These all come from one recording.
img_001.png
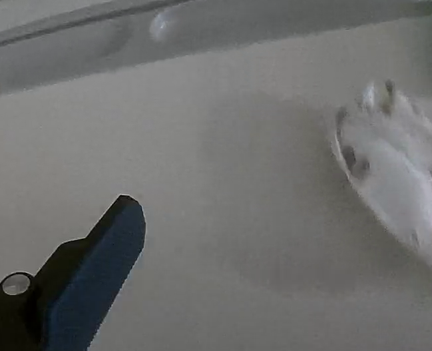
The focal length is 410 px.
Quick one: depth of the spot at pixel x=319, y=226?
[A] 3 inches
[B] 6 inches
B
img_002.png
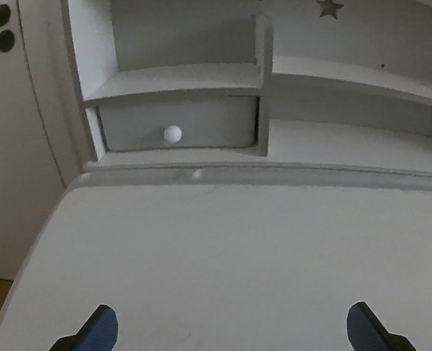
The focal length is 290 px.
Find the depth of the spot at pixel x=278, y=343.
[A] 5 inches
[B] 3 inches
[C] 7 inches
C
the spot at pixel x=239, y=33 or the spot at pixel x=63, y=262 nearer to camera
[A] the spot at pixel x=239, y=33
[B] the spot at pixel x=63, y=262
B
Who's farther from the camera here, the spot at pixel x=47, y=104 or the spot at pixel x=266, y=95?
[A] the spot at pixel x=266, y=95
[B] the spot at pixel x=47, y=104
B
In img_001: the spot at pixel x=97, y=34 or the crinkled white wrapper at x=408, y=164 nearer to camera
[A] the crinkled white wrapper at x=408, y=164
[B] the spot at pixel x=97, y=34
A
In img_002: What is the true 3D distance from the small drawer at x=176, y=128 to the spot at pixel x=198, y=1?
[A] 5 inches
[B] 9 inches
B
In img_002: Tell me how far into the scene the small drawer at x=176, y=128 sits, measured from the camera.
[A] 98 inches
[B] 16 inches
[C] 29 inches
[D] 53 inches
B
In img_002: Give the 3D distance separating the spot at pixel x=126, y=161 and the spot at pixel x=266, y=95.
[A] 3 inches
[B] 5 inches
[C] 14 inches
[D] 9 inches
D
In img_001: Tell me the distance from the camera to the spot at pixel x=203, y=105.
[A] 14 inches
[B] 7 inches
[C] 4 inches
B
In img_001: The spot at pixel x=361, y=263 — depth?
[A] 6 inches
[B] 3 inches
A
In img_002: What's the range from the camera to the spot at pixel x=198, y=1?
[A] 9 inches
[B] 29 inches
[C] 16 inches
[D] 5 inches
C
